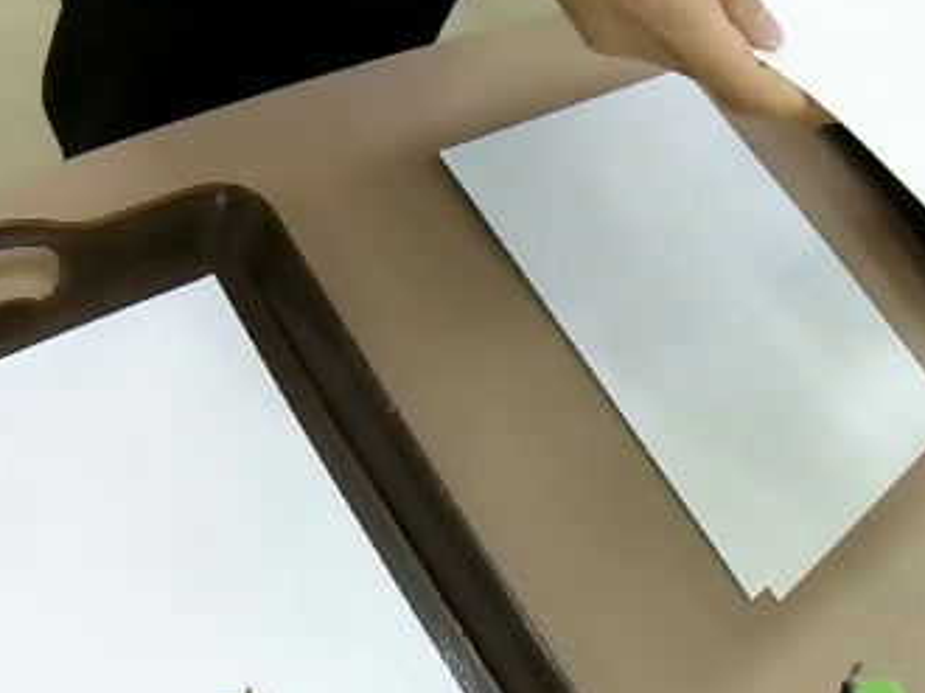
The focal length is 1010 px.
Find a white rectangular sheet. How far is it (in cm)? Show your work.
Pixel: (727, 332)
Edges: (574, 107), (859, 517)
Size in pixels = sqrt((859 - 574)**2 + (517 - 107)**2) = 499 px
True size ~ 30.0 cm
Distance from the camera = focal length * true size / size in pixels = 1010 * 30.0 / 499 = 60.7 cm
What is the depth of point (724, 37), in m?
0.342
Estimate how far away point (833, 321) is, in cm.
61.8
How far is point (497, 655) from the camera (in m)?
0.434
